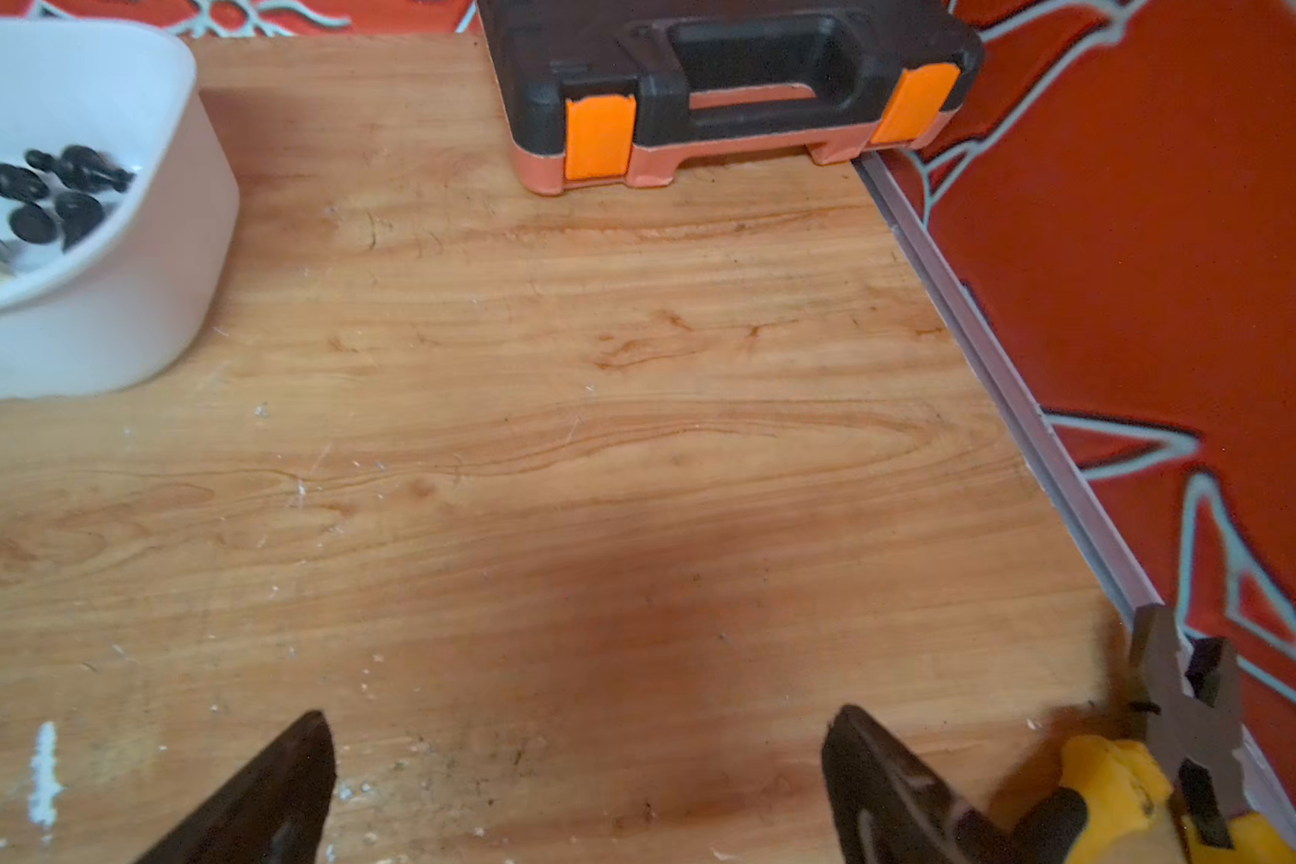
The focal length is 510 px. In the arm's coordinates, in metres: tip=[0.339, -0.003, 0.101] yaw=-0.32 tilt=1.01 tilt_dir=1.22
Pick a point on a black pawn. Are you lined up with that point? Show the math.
Black pawn: pixel (33, 226)
Going straight down, the gripper lands at: (573, 753)
Error right in the image ≈ -0.267 m
Error up in the image ≈ 0.204 m
Image right, in the arm's axes = (cos(yaw), sin(yaw)) = (cos(-0.32), sin(-0.32)) = (0.949, -0.315)
Image up, in the arm's axes = (-sin(yaw), cos(yaw)) = (0.315, 0.949)
Move = error right × image right + error up × image up = -0.267 × (0.949, -0.315) + 0.204 × (0.315, 0.949) = (-0.189, 0.278) m
Target = tip + move = (0.339, -0.003) + (-0.189, 0.278) = (0.150, 0.275) m
Distance to move = √((-0.189)² + 0.278²) = 0.336 m
Lined up (within 0.02 m)? 0.336 ≥ 0.02, so no
